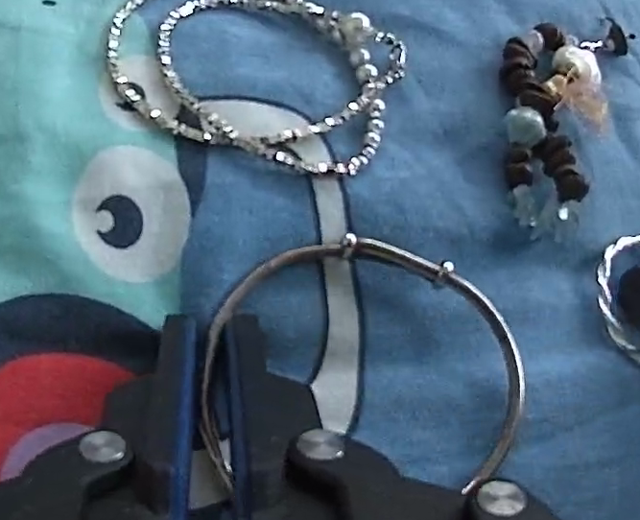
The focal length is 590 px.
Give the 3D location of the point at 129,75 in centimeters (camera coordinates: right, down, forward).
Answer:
(-4.8, -4.7, 13.9)

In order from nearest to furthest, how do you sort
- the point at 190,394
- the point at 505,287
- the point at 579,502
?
the point at 190,394 < the point at 579,502 < the point at 505,287

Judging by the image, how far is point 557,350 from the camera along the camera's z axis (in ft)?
0.434

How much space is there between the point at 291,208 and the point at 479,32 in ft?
0.290

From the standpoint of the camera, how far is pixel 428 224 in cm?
14.0

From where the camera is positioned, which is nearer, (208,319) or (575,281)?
(208,319)

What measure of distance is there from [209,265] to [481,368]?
0.211 feet

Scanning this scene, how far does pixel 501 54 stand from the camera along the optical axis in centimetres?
16.6

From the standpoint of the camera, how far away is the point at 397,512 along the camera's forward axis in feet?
0.237

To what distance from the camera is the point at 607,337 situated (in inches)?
5.37

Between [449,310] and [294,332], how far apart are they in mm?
36

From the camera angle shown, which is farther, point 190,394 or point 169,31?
point 169,31

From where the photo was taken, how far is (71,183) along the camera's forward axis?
0.124 meters

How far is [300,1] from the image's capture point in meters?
0.161

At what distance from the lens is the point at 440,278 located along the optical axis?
0.437 ft

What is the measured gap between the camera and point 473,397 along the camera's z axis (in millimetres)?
124

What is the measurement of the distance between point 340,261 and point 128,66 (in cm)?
7.4

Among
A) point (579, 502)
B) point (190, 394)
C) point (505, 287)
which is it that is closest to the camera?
point (190, 394)

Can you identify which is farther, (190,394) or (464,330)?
(464,330)

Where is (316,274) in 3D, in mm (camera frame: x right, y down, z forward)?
(-1, 3, 130)

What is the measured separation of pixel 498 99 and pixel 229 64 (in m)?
0.077

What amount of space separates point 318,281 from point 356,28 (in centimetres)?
7.3

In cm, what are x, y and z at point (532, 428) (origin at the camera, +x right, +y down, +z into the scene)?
(4.8, 3.8, 12.3)
